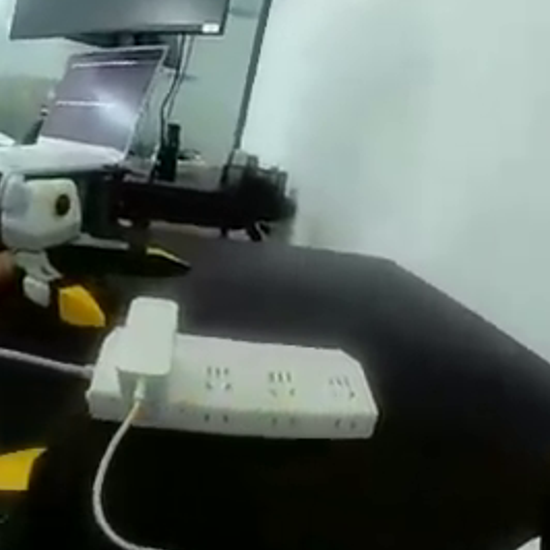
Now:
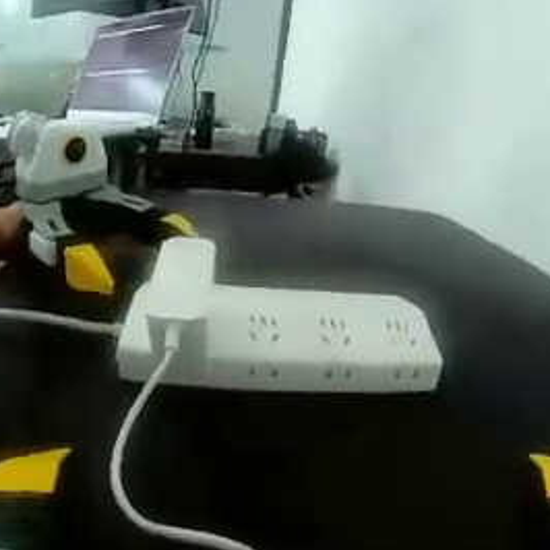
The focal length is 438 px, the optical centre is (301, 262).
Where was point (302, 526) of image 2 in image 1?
[250, 549]
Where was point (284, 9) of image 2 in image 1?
[255, 41]
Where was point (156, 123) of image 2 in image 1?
[123, 158]
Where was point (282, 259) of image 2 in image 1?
[237, 306]
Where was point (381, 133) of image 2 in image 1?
[339, 177]
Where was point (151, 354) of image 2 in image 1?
[121, 400]
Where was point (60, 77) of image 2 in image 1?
[33, 95]
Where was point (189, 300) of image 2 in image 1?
[155, 356]
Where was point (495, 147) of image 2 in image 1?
[446, 201]
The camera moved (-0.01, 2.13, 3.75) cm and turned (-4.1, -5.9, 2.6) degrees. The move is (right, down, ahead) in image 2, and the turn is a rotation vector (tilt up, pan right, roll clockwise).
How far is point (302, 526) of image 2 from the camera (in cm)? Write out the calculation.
In image 1: (250, 549)
Lens distortion: too large to triangulate
Estimated depth ~ 16.1 cm
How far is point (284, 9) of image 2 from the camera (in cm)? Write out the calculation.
In image 1: (255, 41)
Lens distortion: too large to triangulate
Estimated depth ~ 254.3 cm
